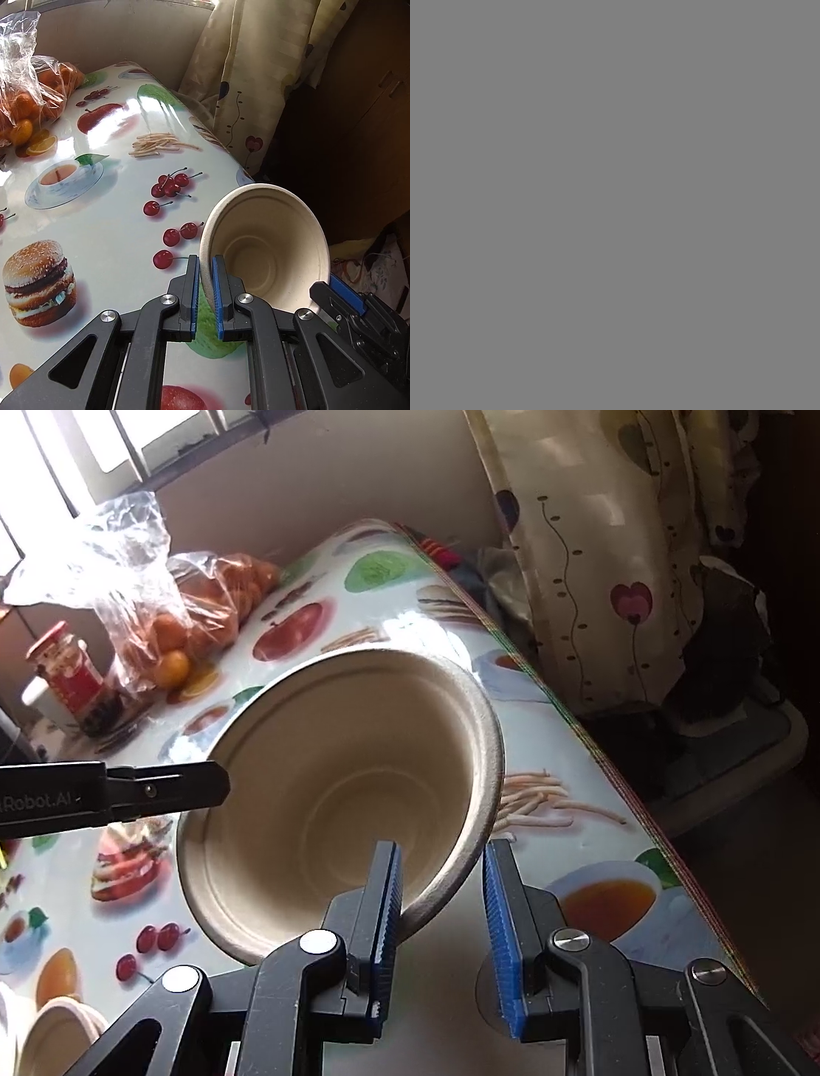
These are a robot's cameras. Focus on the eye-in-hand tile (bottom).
Prompt: At what distance from the camera does the red-labelled jar at column 69, row 678 appear? No need to be exact. Answer in a sentence.
Response: The z-distance from the camera to the red-labelled jar at column 69, row 678 is 40 centimetres.

Prompt: Depth to the point at column 756, row 496, please. No need to be exact. Answer in a sentence.
Response: The point at column 756, row 496 appears at a camera distance of 51 centimetres.

Prompt: How far does the point at column 539, row 1066 lie from the point of view of this shot? No need to be exact. Answer in a sentence.
Response: The point at column 539, row 1066 sits 12 centimetres from the camera.

Prompt: Looking at this photo, what's the depth of the point at column 331, row 758? No need to be exact. Answer in a sentence.
Response: The camera's distance to the point at column 331, row 758 comes out to 20 centimetres.

Prompt: What's the depth to the point at column 667, row 744? No need to be exact. Answer in a sentence.
Response: The distance between the lens and the point at column 667, row 744 is 54 centimetres.

Prompt: What's the distance from my viewpoint to the point at column 249, row 493? No need to be exact. Answer in a sentence.
Response: The camera's distance to the point at column 249, row 493 comes out to 55 centimetres.

Prompt: Give the depth of the point at column 347, row 758 relative to the camera. No need to be exact. Answer in a sentence.
Response: The scene depth at the point at column 347, row 758 is 20 centimetres.

